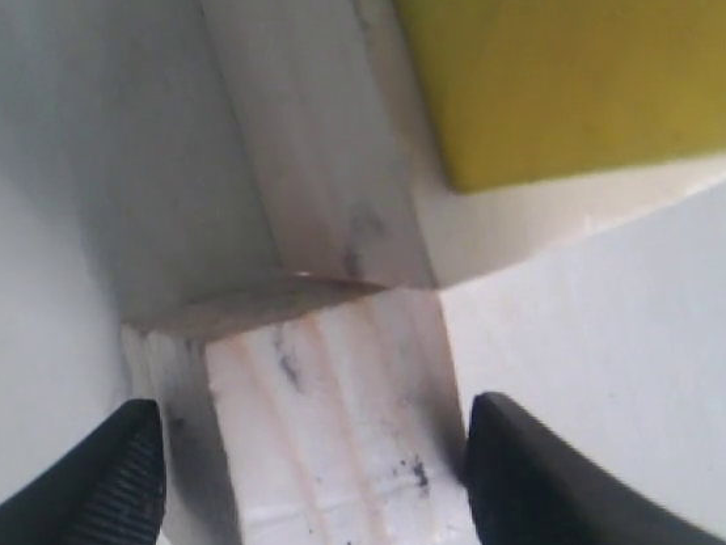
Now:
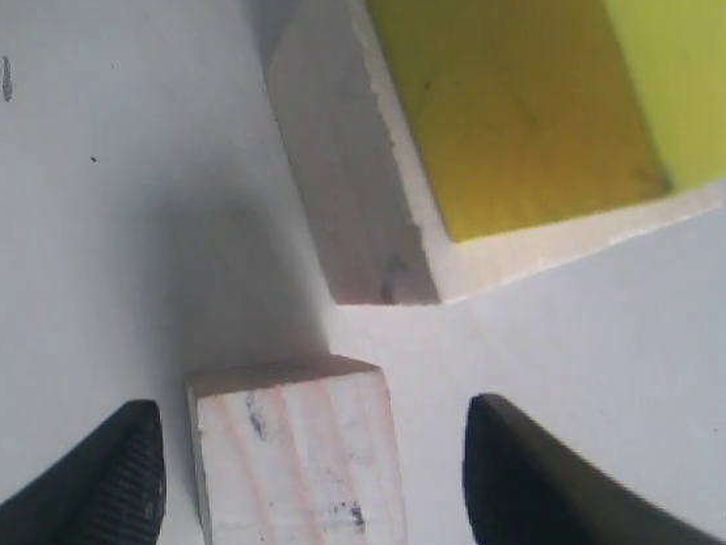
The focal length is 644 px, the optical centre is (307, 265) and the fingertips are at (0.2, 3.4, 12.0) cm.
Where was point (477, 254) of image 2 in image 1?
[487, 213]
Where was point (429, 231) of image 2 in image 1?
[421, 175]
